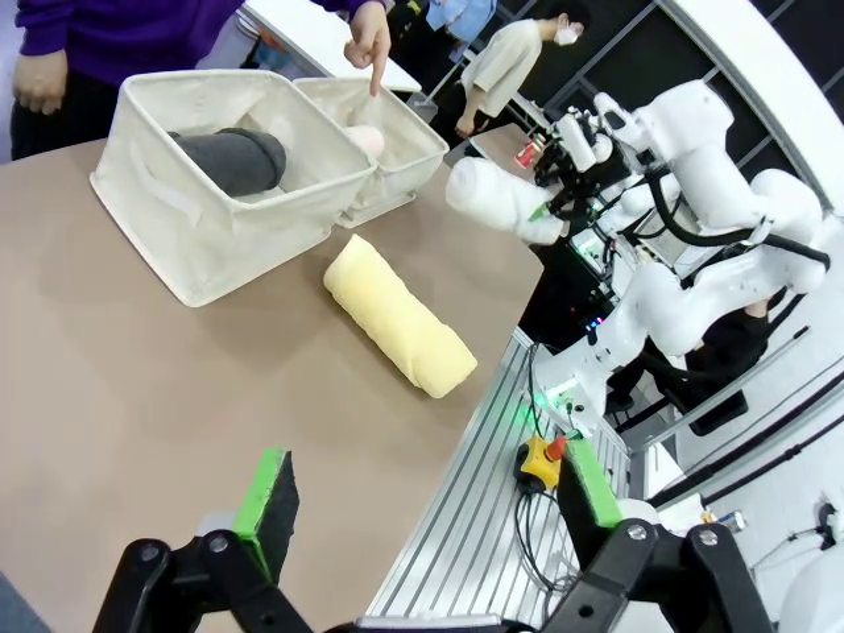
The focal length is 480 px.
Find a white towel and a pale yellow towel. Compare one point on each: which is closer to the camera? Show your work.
White towel: pixel (491, 198), depth ≈ 63.6 cm
Pale yellow towel: pixel (396, 317), depth ≈ 56.0 cm
Depths: 56.0 < 63.6
Closer to the camera: pale yellow towel
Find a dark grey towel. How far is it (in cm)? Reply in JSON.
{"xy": [231, 156], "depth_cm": 50.7}
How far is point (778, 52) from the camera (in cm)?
270.9
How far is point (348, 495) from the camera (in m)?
0.438
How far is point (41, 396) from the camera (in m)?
0.292
